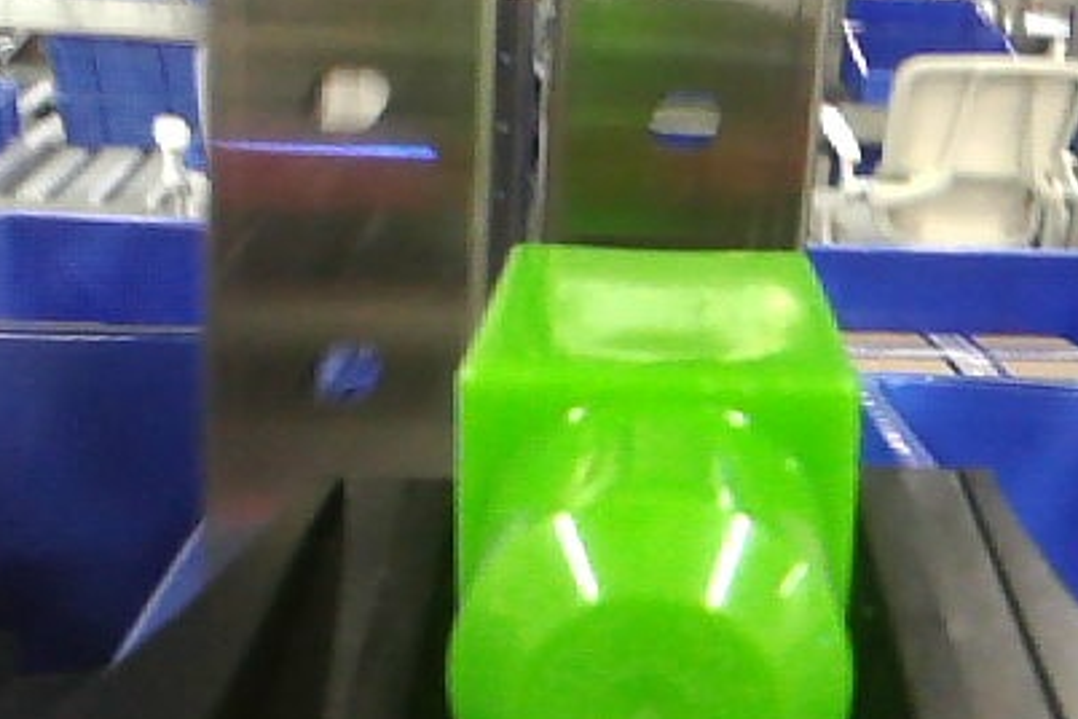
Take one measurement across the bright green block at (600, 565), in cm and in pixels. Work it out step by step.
Actual size ~ 3.0 cm
Edge pixels: (458, 561), (852, 573)
Size in pixels = sqrt((852 - 458)**2 + (573 - 561)**2) = 394 px
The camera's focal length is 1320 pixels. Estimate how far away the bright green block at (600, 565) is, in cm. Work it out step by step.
Depth = focal length * actual size / size in pixels = 1320 * 3.0 / 394 = 10.1 cm
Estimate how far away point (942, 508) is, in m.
0.109
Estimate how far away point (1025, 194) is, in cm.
233.3
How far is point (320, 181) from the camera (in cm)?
21.9
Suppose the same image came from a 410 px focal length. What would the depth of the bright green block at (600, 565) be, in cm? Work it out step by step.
Depth = focal length * actual size / size in pixels = 410 * 3.0 / 394 = 3.1 cm
